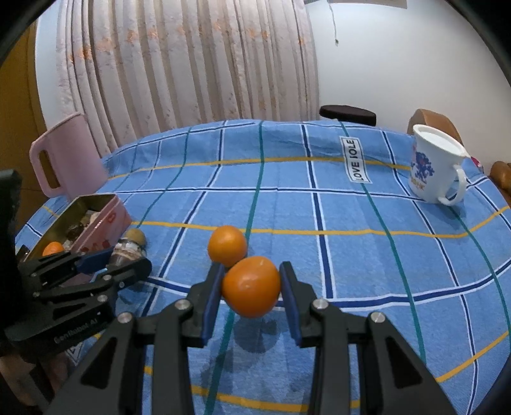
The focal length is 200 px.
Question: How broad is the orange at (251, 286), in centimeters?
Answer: 3.4

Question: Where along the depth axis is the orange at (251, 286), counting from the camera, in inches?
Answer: 3.9

